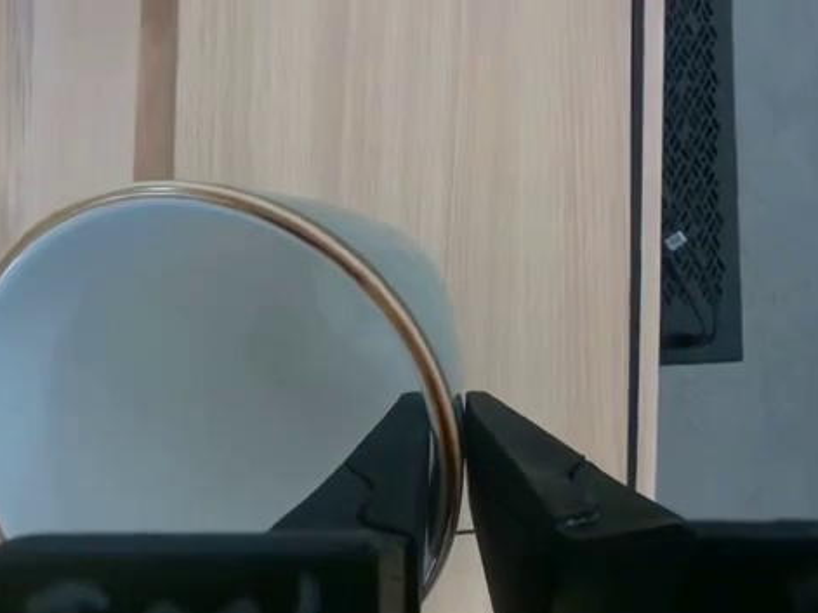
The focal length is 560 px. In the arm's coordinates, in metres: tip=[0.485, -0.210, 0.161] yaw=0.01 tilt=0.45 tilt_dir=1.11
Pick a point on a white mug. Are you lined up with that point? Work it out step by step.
White mug: pixel (197, 332)
Going straight down, the gripper lands at: (334, 367)
Error right in the picture ≈ -0.049 m
Error up in the picture ≈ 0.015 m
Picture right, in the arm's axes = (cos(yaw), sin(yaw)) = (cos(0.01), sin(0.01)) = (1.000, 0.010)
Picture up, in the arm's axes = (-sin(yaw), cos(yaw)) = (-0.010, 1.000)
Move = error right × picture right + error up × picture up = -0.049 × (1.000, 0.010) + 0.015 × (-0.010, 1.000) = (-0.049, 0.015) m
Goal = tip + move = (0.485, -0.210) + (-0.049, 0.015) = (0.436, -0.195) m
Distance to move = √((-0.049)² + 0.015²) = 0.051 m
Lined up (within 0.02 m)? 0.051 ≥ 0.02, so no
